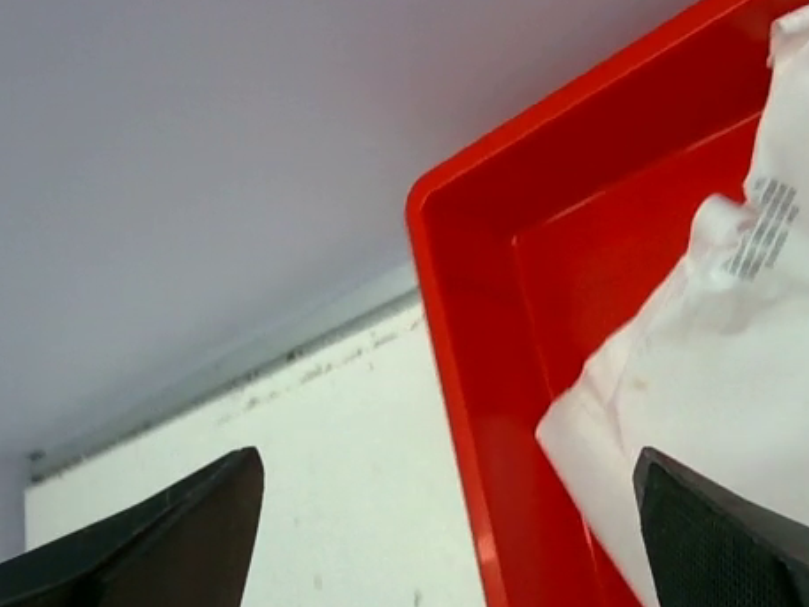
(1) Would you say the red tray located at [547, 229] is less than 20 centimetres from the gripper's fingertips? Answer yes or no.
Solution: no
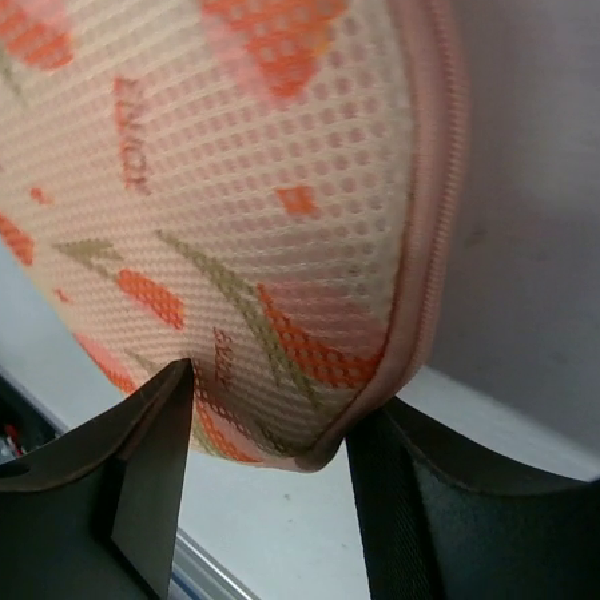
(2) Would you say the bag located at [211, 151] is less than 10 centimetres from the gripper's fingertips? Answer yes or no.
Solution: yes
